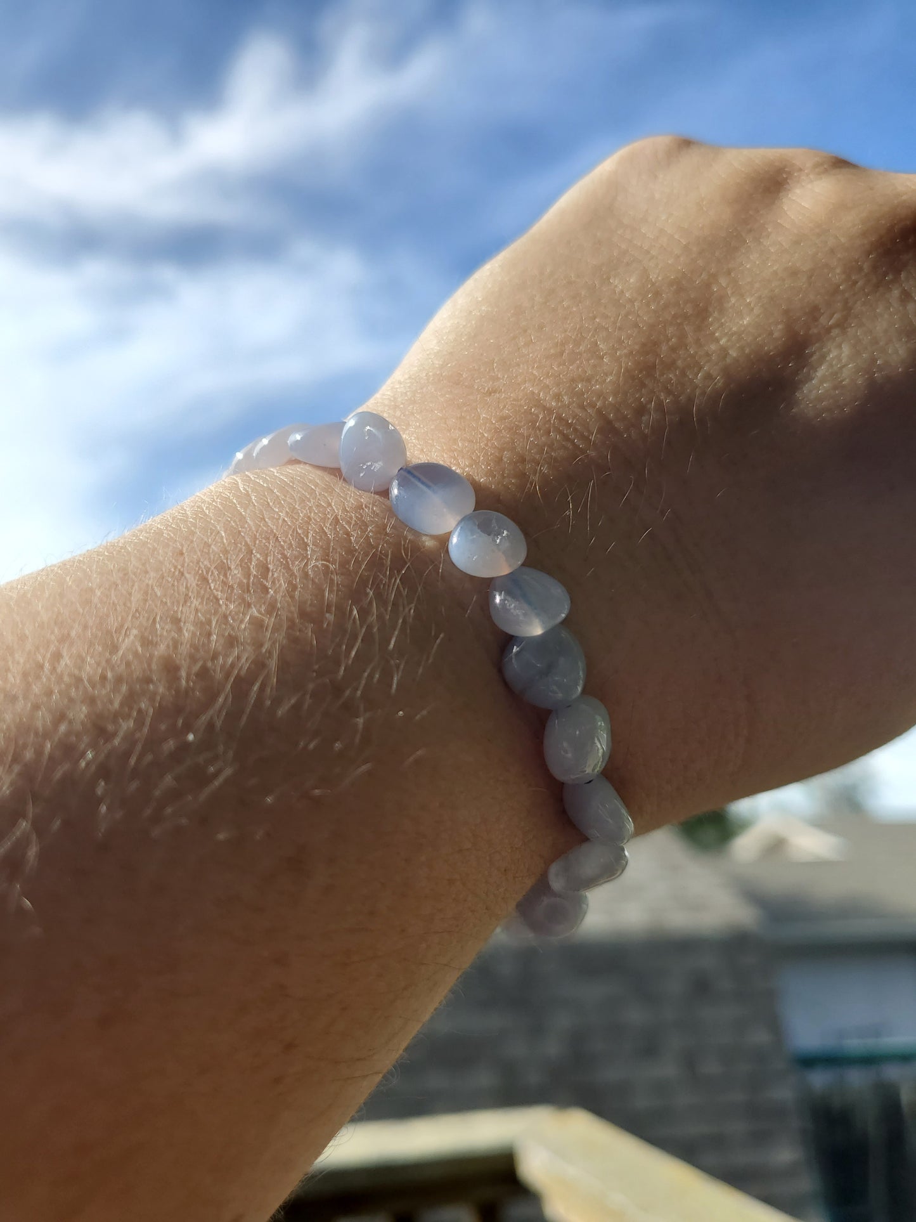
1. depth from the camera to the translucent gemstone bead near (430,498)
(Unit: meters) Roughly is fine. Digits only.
0.16
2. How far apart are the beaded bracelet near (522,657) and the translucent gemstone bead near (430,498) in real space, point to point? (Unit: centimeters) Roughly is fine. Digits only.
2
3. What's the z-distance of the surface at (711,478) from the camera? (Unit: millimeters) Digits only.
168
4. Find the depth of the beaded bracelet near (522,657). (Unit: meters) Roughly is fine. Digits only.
0.15
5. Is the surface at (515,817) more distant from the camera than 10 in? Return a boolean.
false
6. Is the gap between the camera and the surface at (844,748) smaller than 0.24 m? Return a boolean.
true
